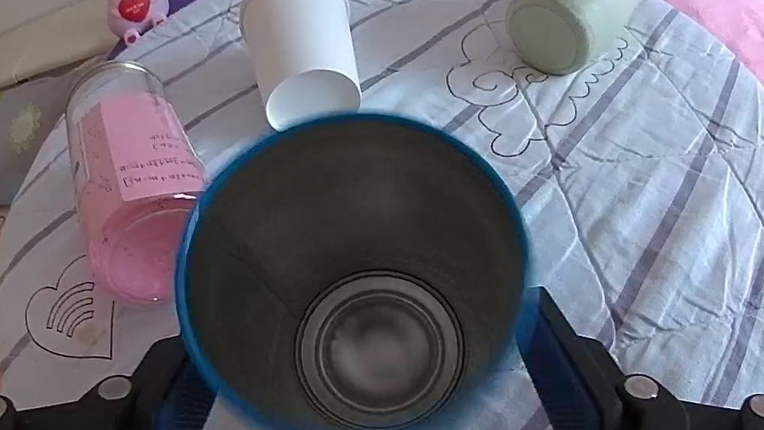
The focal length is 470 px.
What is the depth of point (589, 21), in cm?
23.9
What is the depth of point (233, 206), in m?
0.095
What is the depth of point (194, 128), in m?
0.277
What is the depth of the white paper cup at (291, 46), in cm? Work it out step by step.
True size ≈ 5.7 cm
Opposite edges: (251, 57), (349, 32)
Size in pixels = √((349 - 251)² + (57 - 32)²) = 101 px
Distance from the camera = focal length · true size / size in pixels = 470 · 5.7 / 101 = 26.5 cm
